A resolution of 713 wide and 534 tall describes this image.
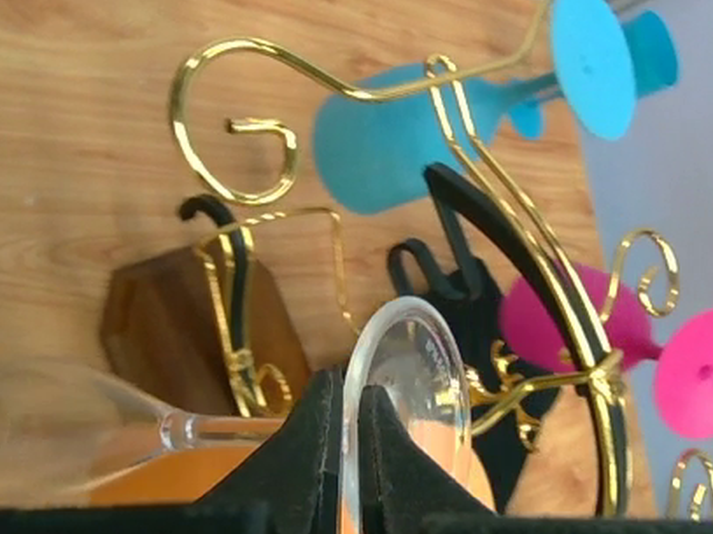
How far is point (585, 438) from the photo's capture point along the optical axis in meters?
0.752

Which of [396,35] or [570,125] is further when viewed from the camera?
[570,125]

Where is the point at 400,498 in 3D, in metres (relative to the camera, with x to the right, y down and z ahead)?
(0.005, 0.028, 0.082)

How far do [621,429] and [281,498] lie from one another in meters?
0.219

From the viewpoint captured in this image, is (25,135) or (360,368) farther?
(25,135)

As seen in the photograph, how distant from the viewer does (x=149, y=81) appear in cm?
49.9

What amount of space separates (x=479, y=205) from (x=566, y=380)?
7.7 cm

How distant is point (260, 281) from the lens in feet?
1.664

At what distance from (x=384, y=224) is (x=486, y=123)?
0.823 feet

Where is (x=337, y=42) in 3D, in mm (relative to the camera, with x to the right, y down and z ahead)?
(-18, -204, 636)

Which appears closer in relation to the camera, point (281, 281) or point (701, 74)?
point (281, 281)

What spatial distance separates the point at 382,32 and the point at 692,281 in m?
0.490

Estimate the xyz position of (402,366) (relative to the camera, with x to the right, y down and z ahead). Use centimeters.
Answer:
(1.1, 2.5, 16.9)

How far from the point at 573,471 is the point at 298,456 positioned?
0.700 metres

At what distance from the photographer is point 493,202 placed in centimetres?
27.4

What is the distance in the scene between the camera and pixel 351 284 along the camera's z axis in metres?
0.579

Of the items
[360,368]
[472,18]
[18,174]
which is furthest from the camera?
[472,18]

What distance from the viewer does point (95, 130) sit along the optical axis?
0.463 m

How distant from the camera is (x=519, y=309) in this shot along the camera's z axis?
15.43 inches

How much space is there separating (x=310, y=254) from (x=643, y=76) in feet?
1.319

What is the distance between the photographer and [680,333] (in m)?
0.360

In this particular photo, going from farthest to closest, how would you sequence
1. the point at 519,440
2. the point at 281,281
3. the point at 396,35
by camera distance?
the point at 396,35
the point at 519,440
the point at 281,281

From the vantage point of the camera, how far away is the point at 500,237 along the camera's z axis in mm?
271
